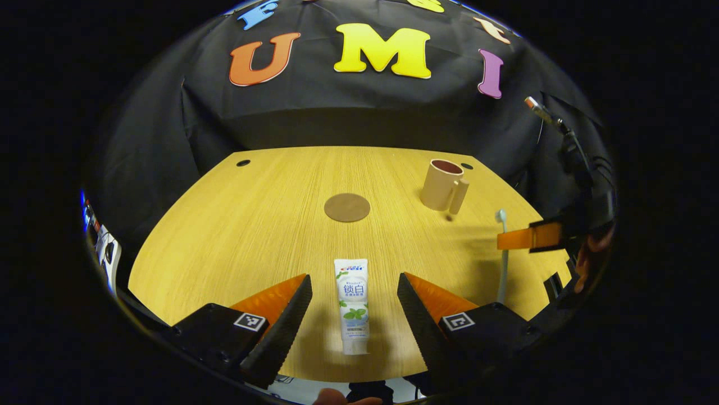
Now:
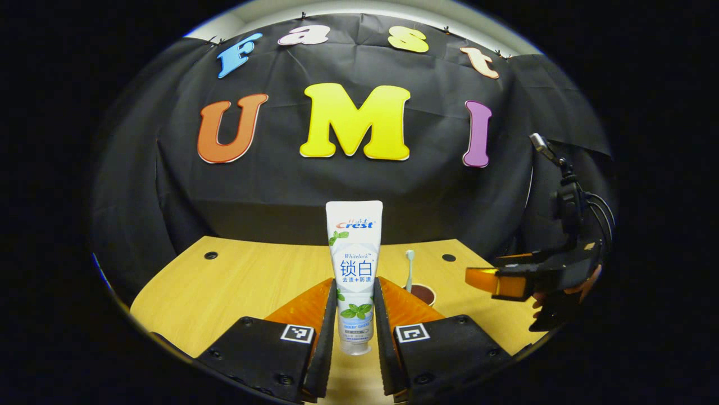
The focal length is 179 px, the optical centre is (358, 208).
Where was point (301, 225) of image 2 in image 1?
[333, 126]
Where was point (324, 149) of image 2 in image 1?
[357, 66]
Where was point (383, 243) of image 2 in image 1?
[408, 147]
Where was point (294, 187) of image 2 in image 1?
[328, 95]
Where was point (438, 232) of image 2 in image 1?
[458, 142]
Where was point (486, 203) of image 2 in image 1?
[499, 130]
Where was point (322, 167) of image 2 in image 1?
[354, 79]
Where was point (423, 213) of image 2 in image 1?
[442, 125]
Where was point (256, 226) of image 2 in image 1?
[290, 132]
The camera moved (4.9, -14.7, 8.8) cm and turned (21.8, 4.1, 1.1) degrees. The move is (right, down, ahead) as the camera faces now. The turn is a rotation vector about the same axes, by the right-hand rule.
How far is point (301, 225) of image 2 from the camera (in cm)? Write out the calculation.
Same point in image 1: (333, 126)
Lens distortion: too large to triangulate
Estimated depth ≈ 55.9 cm
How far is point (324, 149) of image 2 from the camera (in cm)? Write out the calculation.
Same point in image 1: (357, 66)
Lens distortion: too large to triangulate
Estimated depth ≈ 49.8 cm
